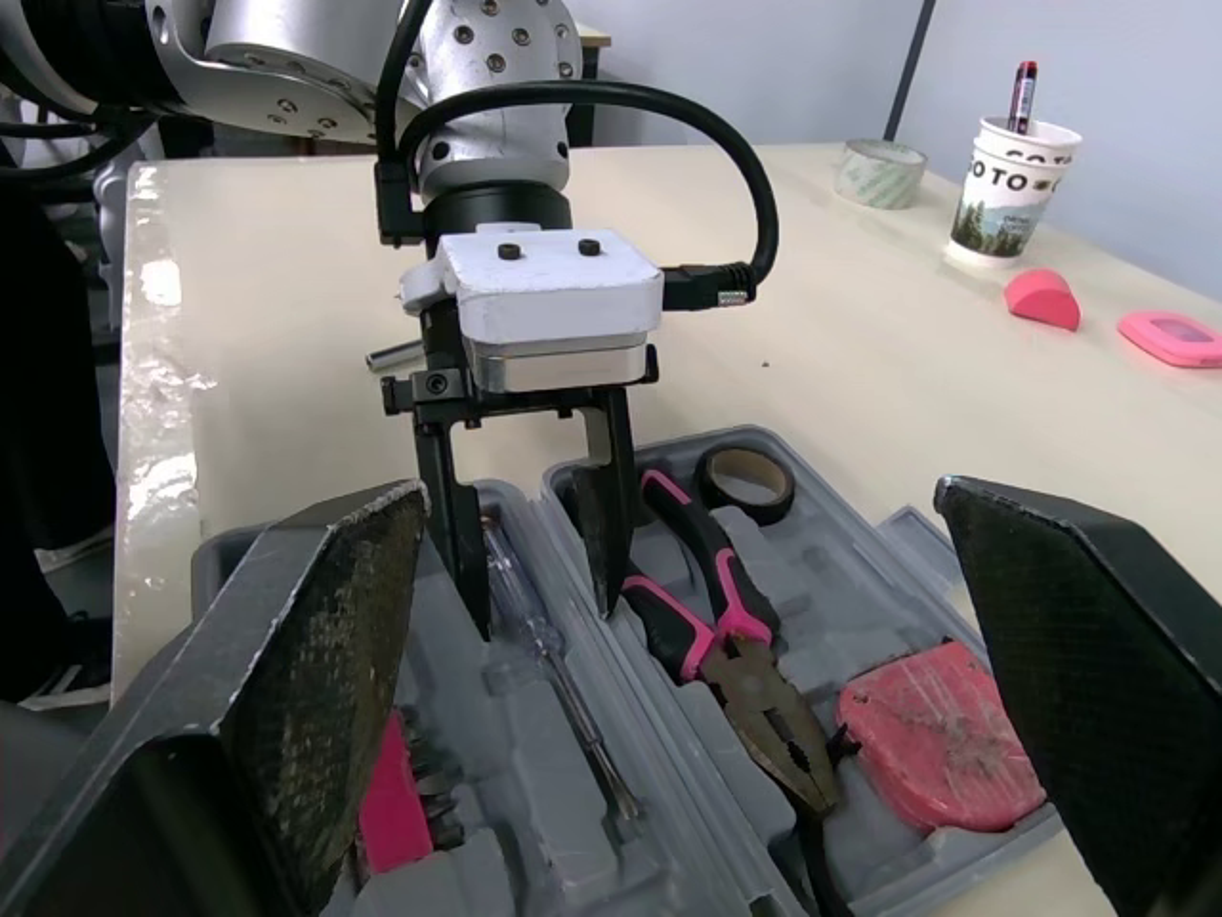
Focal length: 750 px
How far off is the tool case from whoever took this picture?
[A] 16 inches
[B] 34 inches
[C] 8 inches
[D] 72 inches
[C] 8 inches
What's the distance to the black tape roll from the camera position?
[A] 13 inches
[B] 21 inches
[A] 13 inches
